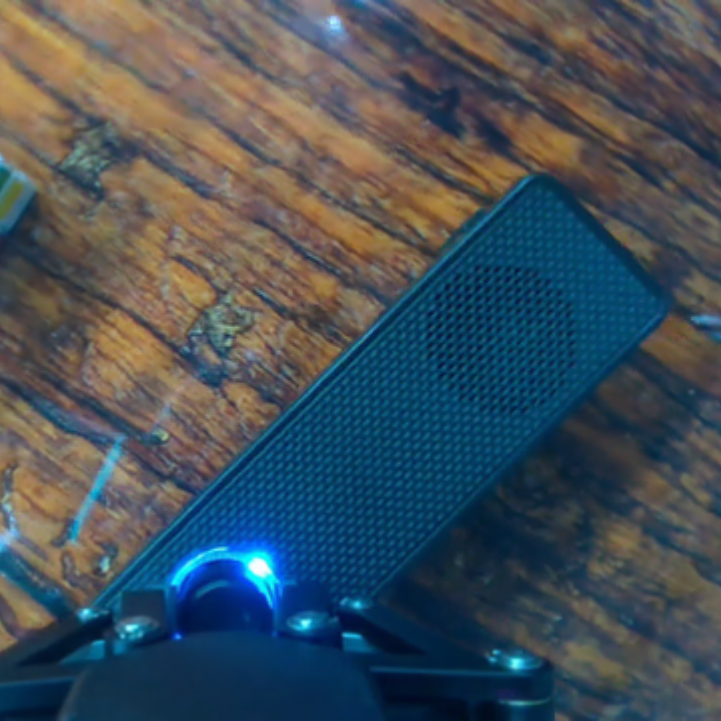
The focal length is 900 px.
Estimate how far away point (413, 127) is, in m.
0.322
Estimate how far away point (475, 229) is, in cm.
26.9
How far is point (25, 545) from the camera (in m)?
0.324
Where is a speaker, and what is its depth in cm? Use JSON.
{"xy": [481, 359], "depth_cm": 27.0}
